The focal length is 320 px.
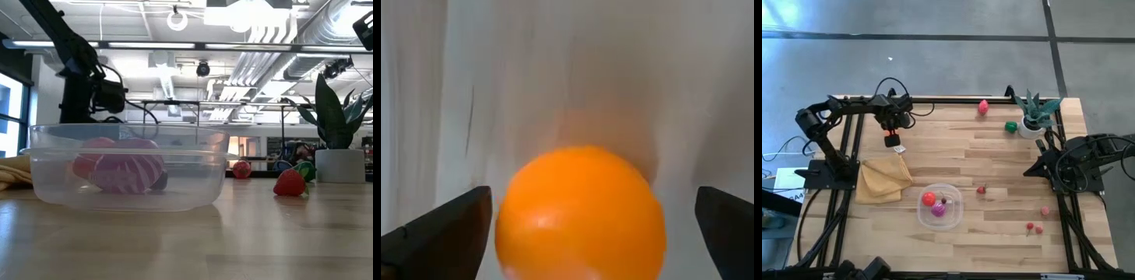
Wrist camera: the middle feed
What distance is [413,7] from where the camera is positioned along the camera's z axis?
0.103 m

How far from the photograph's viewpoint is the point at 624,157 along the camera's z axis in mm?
114

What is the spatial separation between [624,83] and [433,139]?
75 mm

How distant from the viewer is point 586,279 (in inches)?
3.29

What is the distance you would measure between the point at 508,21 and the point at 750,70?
7.5 centimetres

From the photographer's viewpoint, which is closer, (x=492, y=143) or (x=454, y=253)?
(x=454, y=253)

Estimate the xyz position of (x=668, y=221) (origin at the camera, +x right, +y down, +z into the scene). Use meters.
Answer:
(0.039, 0.032, 0.123)

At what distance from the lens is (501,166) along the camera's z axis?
124mm

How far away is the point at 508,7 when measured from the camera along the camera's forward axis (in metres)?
0.098

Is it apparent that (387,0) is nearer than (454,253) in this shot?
No

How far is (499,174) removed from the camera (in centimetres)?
12.6

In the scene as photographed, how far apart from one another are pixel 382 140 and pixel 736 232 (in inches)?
5.07

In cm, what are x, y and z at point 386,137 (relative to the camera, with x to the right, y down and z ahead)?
(-7.1, -0.1, 12.6)

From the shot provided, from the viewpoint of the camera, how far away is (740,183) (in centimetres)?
11.1

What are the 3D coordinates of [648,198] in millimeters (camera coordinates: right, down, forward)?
(24, 17, 94)

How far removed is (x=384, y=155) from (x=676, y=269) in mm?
130

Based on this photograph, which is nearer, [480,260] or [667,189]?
[480,260]

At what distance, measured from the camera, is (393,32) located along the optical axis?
0.107 metres

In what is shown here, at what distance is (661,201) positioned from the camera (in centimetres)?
11.9

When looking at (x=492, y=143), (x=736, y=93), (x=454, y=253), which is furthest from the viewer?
(x=492, y=143)

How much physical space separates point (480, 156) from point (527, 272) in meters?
0.052

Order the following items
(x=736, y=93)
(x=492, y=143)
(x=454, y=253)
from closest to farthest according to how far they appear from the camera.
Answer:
(x=454, y=253)
(x=736, y=93)
(x=492, y=143)

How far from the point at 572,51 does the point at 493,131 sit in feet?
0.135
